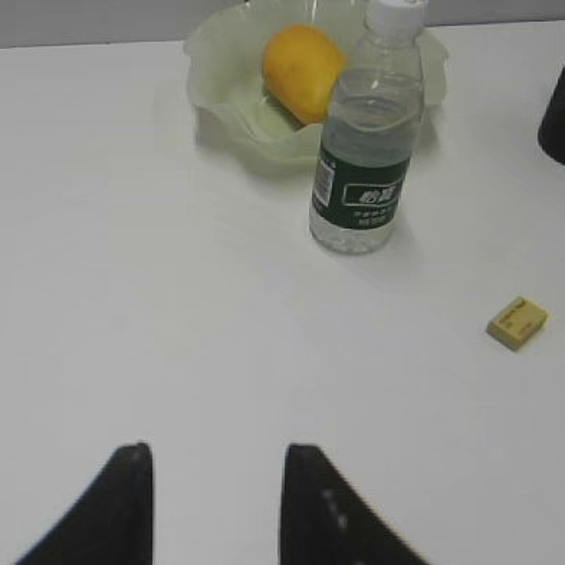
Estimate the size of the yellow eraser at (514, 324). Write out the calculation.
Actual span ≈ 3.3 cm
Opposite edges: (498, 340), (535, 305)
Span in the image = sqrt((535 - 498)^2 + (340 - 305)^2) = 51 px
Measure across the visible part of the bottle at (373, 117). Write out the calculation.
Actual span ≈ 5.6 cm
Opposite edges: (327, 106), (418, 129)
Span in the image = sqrt((418 - 327)^2 + (129 - 106)^2) = 94 px
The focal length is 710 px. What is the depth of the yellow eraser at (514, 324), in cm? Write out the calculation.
Depth = focal length * actual span / span in the image = 710 * 3.3 / 51 = 45.9 cm
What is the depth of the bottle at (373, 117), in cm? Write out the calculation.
Depth = focal length * actual span / span in the image = 710 * 5.6 / 94 = 42.3 cm
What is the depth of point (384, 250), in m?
0.494
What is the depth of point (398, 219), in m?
0.516
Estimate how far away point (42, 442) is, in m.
0.396
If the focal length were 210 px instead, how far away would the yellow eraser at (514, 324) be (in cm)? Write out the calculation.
Depth = focal length * actual span / span in the image = 210 * 3.3 / 51 = 13.6 cm
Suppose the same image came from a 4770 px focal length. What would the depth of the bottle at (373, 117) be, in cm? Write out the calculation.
Depth = focal length * actual span / span in the image = 4770 * 5.6 / 94 = 284.2 cm
